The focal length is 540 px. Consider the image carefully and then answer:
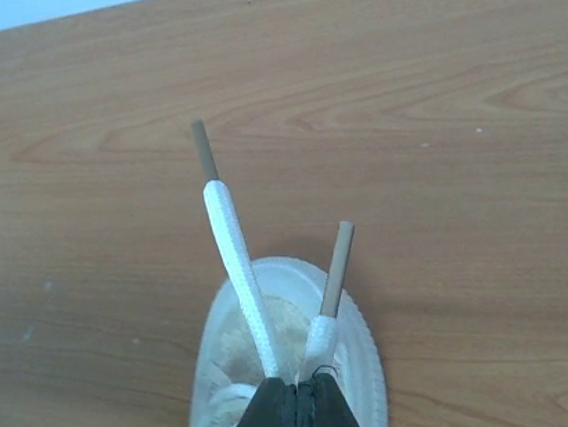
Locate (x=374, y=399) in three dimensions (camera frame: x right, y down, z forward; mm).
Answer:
(46, 93, 272)

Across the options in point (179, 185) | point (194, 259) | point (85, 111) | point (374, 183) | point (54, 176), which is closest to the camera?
point (374, 183)

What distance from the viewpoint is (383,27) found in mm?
436

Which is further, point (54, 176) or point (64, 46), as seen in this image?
point (64, 46)

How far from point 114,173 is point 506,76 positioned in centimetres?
31.8

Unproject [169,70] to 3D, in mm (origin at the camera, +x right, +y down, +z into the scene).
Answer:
(-108, -135, 512)

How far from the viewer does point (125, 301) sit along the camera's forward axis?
391 mm

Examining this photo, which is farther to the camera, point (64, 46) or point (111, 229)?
point (64, 46)

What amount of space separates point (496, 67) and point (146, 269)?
0.944ft

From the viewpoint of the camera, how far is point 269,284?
0.293 metres

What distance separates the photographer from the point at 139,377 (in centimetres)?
35.4

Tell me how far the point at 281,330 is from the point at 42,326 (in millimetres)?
219

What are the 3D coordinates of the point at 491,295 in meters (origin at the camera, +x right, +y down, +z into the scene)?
(0.114, 0.045, 0.297)

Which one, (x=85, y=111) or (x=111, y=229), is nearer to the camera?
(x=111, y=229)

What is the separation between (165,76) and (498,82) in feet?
0.969

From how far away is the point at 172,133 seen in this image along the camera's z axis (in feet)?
1.522

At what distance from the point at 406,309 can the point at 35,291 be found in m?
0.291

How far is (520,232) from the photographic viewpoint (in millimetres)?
309

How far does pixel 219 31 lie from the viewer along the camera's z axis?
20.24 inches

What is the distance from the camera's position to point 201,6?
547 millimetres

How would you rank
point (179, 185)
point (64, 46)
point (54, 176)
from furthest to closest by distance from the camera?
1. point (64, 46)
2. point (54, 176)
3. point (179, 185)

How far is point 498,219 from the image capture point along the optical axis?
318 millimetres

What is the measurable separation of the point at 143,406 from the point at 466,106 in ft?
0.950
